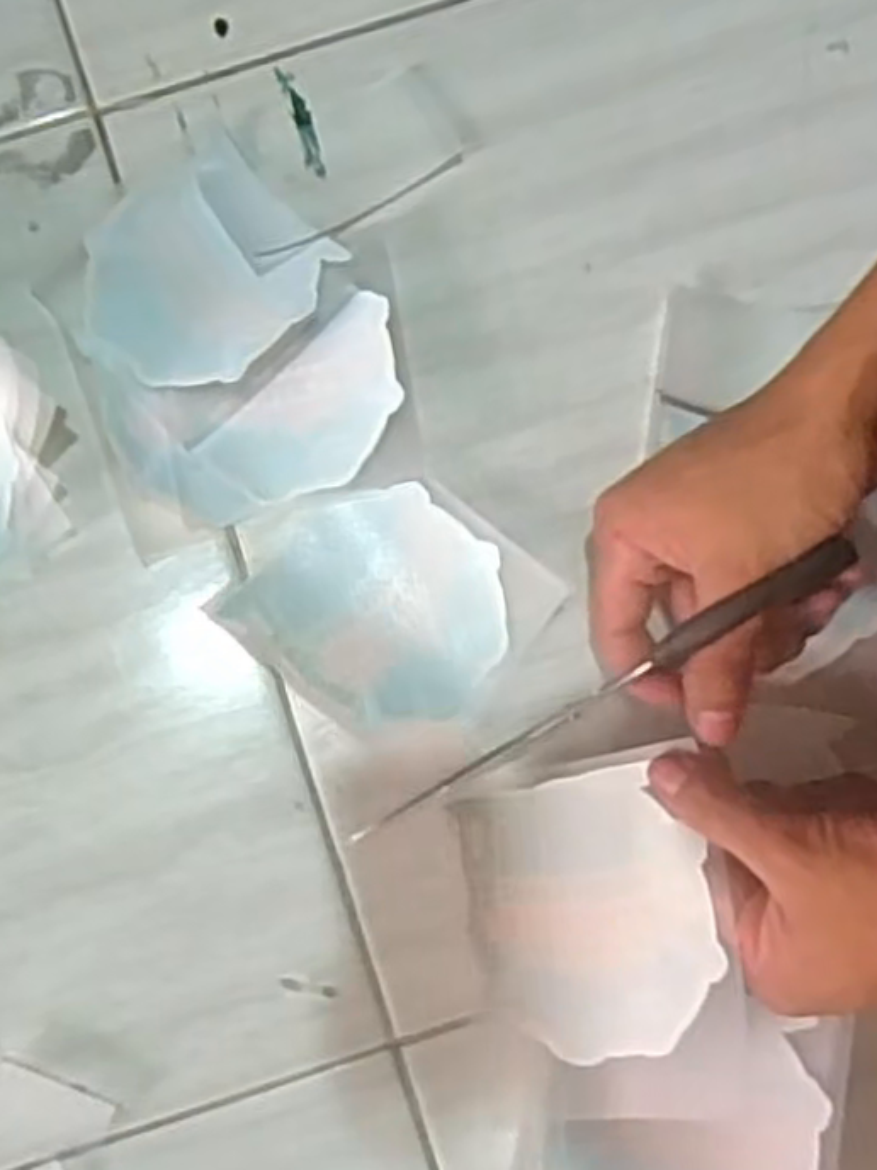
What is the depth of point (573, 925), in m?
0.40
